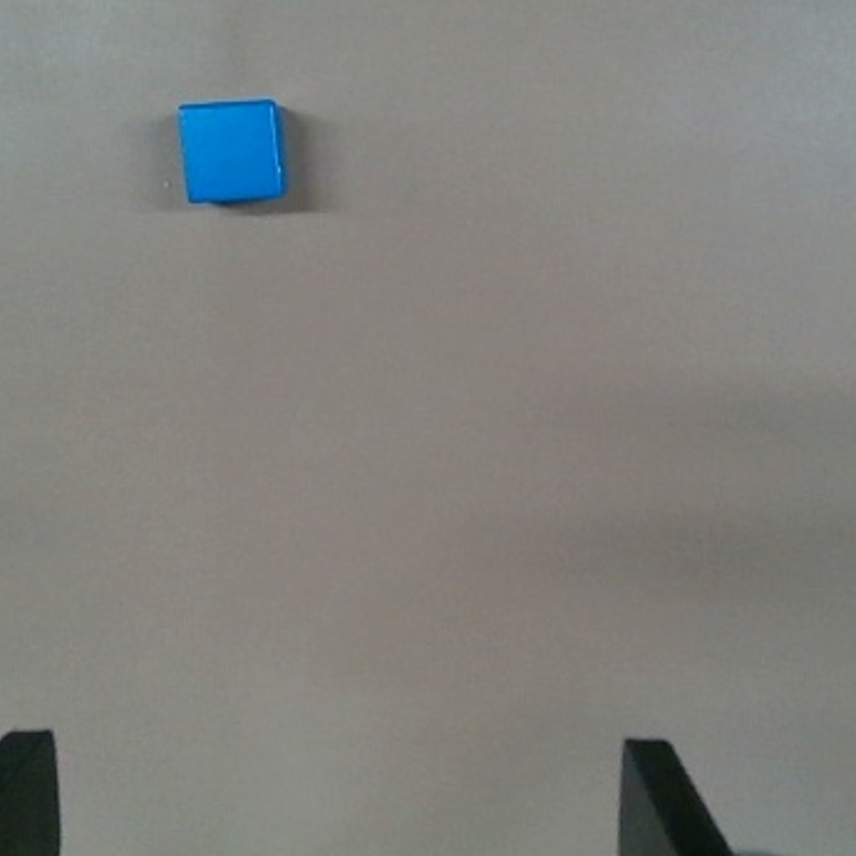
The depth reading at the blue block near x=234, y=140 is 49 cm.
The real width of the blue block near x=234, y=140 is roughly 5 cm.
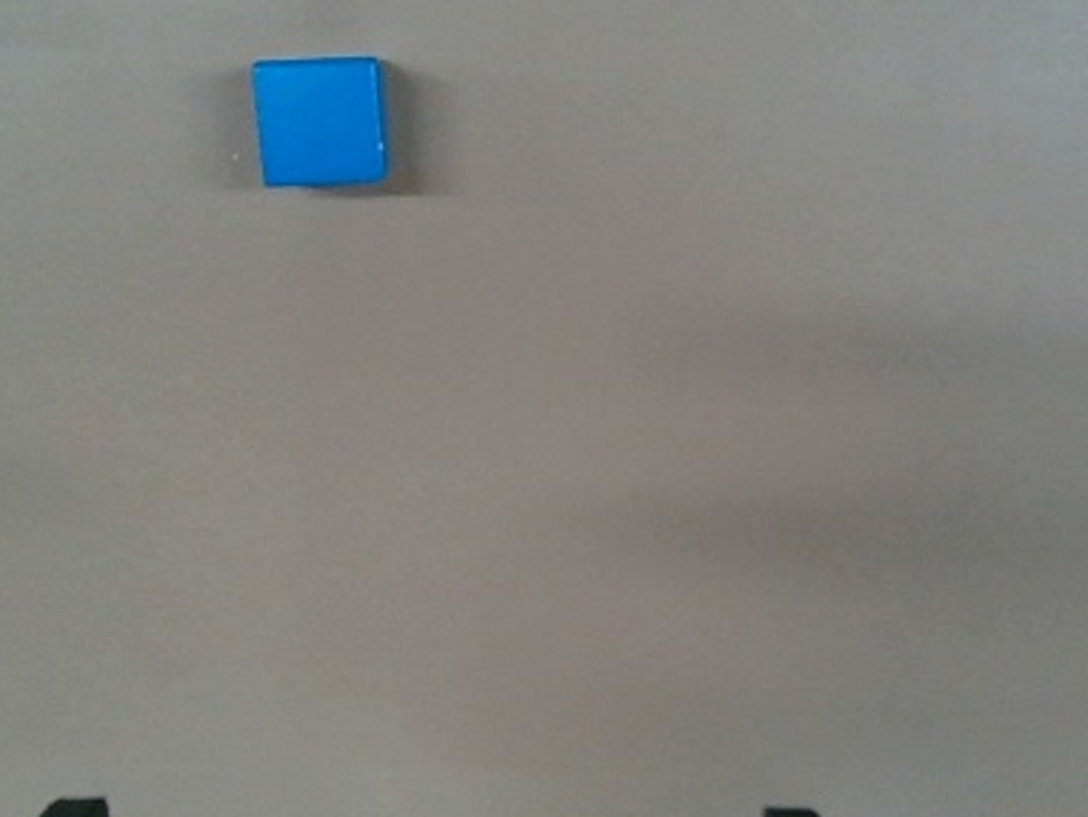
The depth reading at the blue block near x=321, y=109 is 44 cm.
